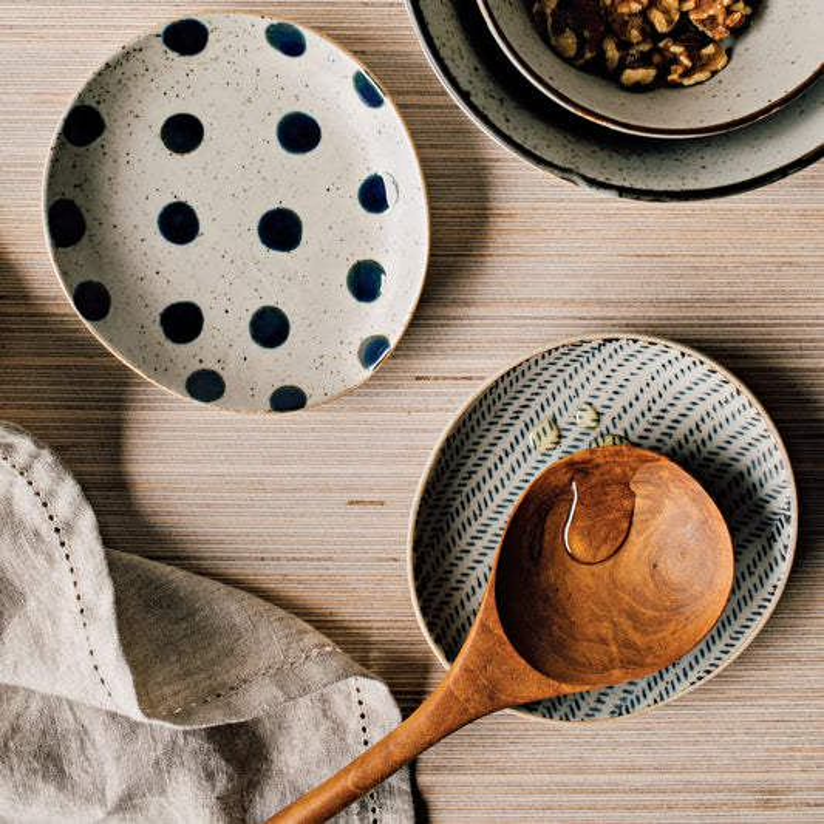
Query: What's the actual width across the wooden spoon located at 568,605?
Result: 7.3 cm
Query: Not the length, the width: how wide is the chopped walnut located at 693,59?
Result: 1.6 cm
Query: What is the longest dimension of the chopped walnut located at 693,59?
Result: 2.3 cm
